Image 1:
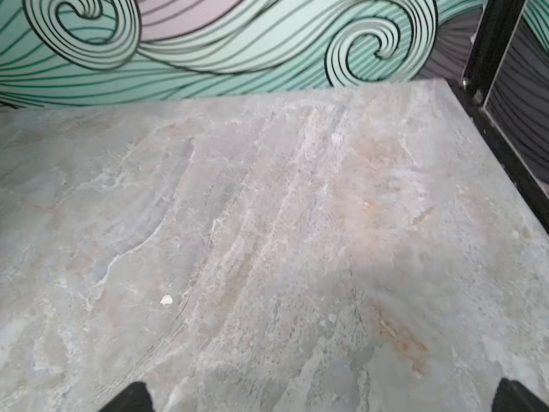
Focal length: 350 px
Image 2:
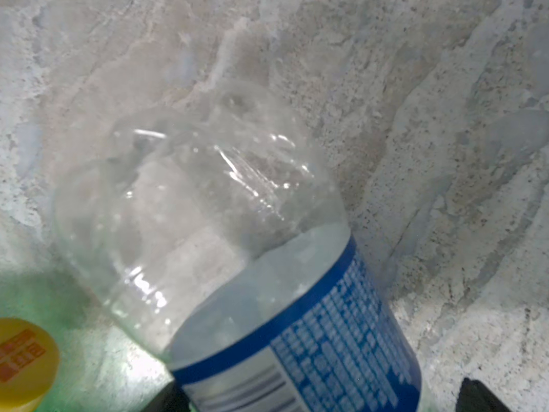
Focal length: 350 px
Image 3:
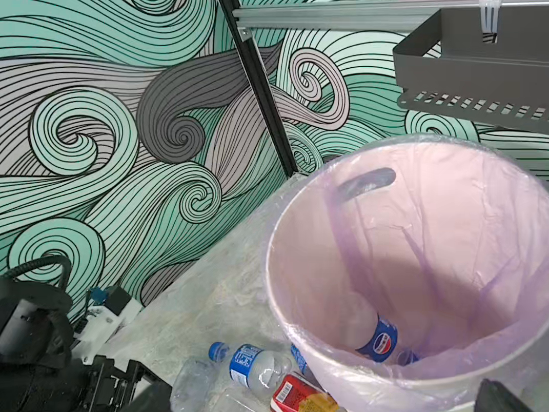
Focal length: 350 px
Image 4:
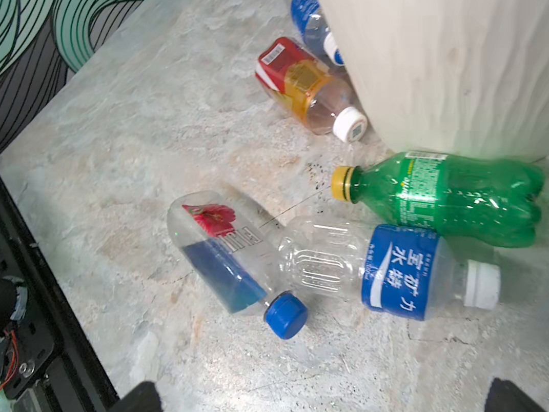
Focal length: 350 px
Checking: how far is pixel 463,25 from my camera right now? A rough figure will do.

Around 15 centimeters.

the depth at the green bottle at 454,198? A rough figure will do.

Around 24 centimeters.

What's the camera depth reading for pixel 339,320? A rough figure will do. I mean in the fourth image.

Around 30 centimeters.

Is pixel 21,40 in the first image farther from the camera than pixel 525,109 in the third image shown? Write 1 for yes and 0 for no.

1

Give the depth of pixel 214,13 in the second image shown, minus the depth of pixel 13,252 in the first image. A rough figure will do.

-19 centimeters.

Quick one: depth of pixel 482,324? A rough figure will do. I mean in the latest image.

Around 25 centimeters.

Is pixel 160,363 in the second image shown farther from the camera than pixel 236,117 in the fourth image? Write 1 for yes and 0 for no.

0

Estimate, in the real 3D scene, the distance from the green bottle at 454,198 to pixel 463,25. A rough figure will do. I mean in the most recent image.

Around 12 centimeters.

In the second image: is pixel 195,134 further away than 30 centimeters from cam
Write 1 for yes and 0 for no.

0

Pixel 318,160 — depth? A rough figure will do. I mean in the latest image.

Around 36 centimeters.

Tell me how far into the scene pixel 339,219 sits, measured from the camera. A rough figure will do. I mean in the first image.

Around 30 centimeters.

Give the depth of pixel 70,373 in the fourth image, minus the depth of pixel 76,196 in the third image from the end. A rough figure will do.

26 centimeters.

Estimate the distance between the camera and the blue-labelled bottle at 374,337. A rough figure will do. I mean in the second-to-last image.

Around 50 centimeters.

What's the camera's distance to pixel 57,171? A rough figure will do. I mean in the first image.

Around 37 centimeters.

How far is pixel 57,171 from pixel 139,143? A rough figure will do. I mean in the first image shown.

Around 8 centimeters.

